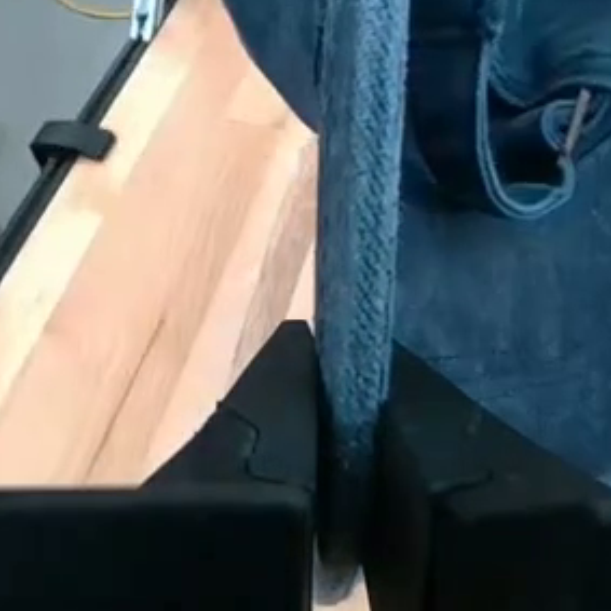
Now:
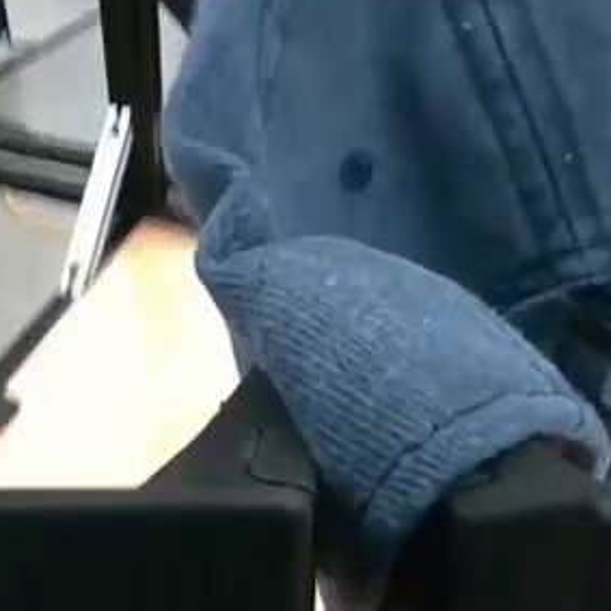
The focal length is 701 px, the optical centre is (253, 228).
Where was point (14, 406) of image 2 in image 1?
[110, 137]
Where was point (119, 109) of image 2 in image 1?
out of view
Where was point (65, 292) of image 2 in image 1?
[137, 38]
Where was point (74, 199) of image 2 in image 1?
out of view
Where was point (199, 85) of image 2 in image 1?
out of view
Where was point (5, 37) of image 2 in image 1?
out of view
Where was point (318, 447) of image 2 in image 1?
on the gripper
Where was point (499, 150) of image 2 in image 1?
out of view
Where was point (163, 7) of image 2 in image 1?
out of view
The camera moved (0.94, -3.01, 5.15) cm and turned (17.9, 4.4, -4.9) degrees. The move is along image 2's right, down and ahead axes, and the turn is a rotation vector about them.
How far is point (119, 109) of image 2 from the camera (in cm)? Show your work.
Match in image 1: out of view, so can't triangulate
Estimated depth: about 57.0 cm
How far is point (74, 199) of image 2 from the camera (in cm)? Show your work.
Match in image 1: out of view, so can't triangulate
Estimated depth: about 65.2 cm
